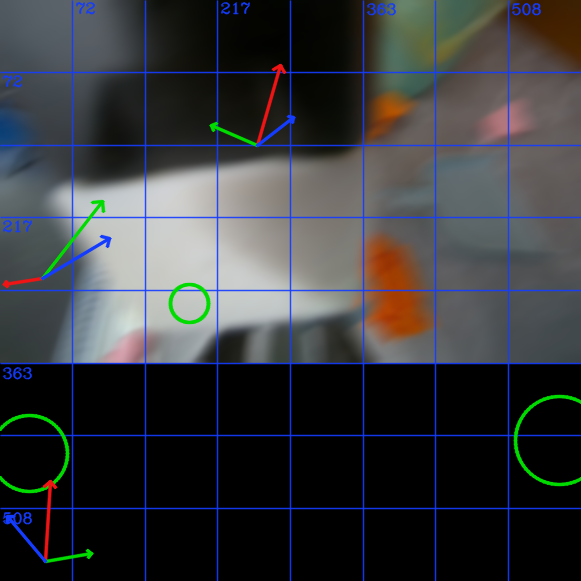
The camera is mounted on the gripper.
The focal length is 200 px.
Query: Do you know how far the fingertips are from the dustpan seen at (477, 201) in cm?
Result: About 31.3 cm.
